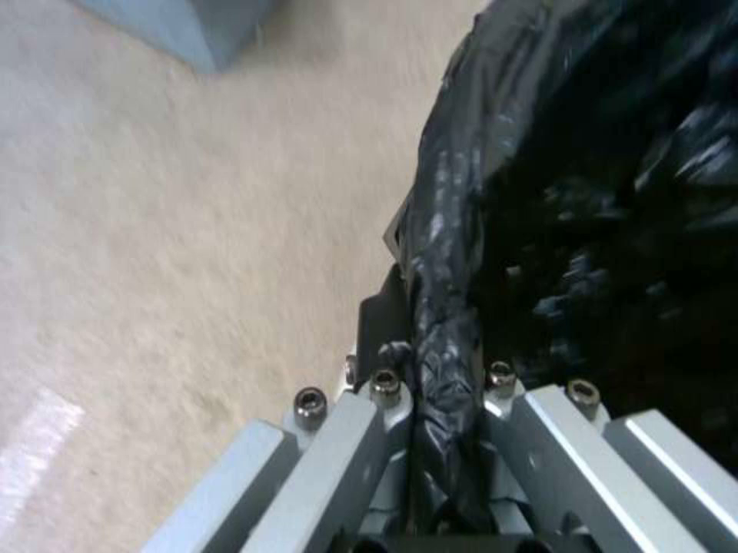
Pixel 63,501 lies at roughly 339 mm from the camera.
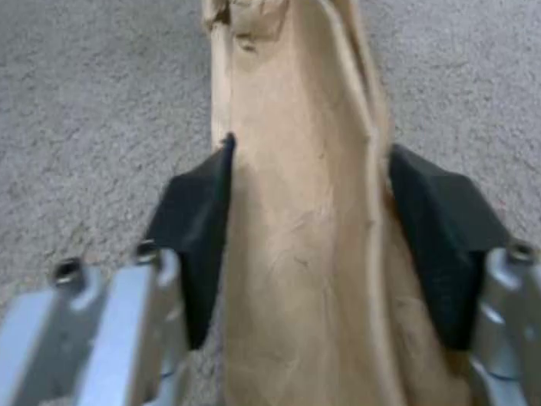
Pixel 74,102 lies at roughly 186 mm from the camera.
